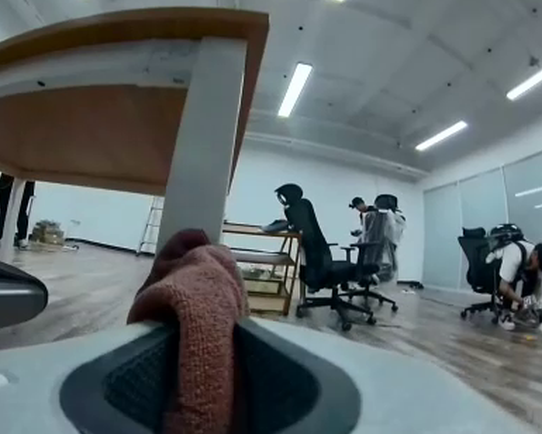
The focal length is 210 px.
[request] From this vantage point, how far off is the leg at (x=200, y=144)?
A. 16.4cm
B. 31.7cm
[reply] A.
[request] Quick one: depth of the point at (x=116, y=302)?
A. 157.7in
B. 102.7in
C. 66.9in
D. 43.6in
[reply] D.
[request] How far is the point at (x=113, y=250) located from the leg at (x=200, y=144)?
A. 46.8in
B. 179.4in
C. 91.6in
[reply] B.
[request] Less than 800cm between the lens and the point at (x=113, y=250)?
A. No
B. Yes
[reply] B.
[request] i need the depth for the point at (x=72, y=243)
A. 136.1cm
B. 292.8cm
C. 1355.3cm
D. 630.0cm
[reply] B.
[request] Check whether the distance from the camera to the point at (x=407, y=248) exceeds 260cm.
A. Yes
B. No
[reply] A.
